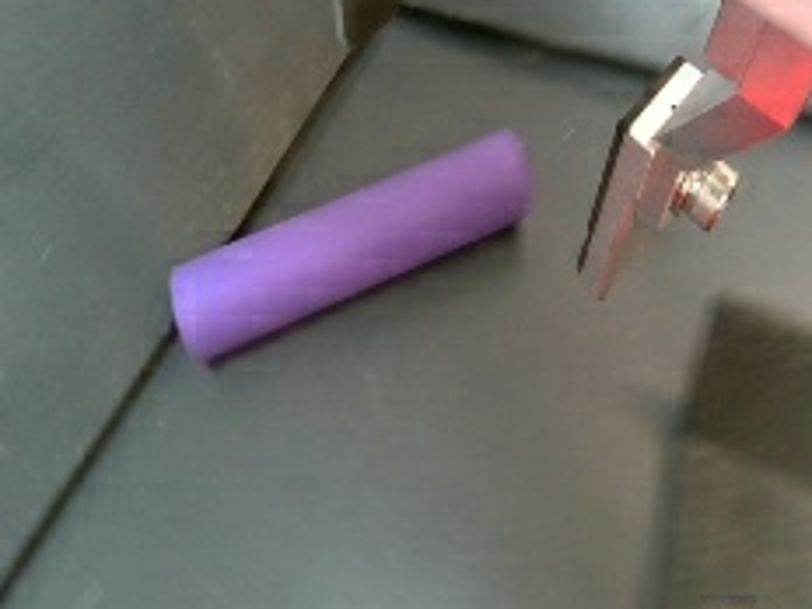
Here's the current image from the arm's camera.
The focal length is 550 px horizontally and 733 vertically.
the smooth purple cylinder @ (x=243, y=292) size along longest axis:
15.1 centimetres
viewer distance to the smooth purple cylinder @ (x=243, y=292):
22.0 centimetres
